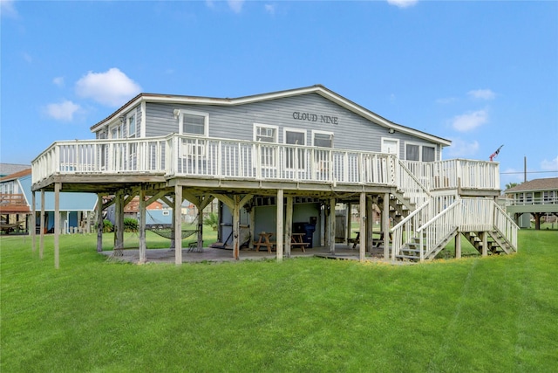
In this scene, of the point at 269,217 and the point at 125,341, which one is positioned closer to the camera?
the point at 125,341

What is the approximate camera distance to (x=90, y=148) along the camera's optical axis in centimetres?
1366

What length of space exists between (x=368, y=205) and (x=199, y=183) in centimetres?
777

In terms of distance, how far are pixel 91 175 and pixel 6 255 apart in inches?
350

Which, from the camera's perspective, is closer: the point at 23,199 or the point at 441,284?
the point at 441,284

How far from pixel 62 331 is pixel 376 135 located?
14.8 metres

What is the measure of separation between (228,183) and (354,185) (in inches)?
169

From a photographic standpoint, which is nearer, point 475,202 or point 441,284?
point 441,284

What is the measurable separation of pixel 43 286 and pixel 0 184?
1387 inches

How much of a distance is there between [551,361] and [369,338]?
2.77 metres

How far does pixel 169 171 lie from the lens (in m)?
13.1

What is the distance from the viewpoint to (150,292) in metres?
10.3

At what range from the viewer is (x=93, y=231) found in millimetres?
37188

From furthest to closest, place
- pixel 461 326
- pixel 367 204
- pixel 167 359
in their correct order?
1. pixel 367 204
2. pixel 461 326
3. pixel 167 359

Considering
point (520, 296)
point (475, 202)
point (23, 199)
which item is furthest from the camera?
point (23, 199)

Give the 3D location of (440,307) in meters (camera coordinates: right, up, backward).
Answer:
(3.19, -2.39, -9.39)

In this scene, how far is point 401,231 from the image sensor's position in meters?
14.5

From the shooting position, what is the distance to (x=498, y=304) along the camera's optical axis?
973cm

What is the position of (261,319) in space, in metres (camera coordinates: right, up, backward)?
(-0.32, -2.39, -8.59)

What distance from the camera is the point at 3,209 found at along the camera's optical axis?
34.2 m

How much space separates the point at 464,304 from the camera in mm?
9633

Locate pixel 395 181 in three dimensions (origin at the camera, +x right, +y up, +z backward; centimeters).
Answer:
(388, 17, -1589)

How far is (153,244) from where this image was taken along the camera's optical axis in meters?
24.3
